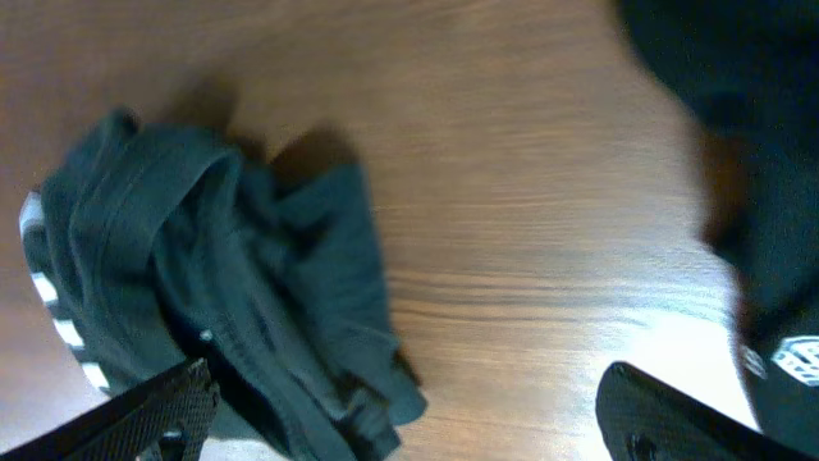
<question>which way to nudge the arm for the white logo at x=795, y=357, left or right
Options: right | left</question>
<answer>right</answer>
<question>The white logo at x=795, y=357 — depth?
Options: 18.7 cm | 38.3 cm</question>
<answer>18.7 cm</answer>
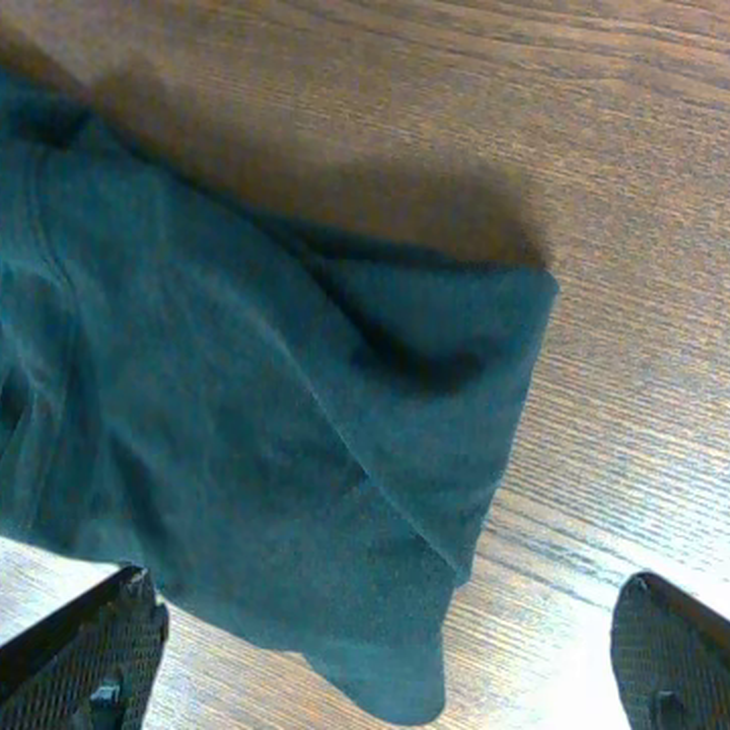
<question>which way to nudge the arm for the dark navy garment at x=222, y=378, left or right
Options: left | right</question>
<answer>left</answer>
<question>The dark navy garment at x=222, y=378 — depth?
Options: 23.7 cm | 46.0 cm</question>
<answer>23.7 cm</answer>
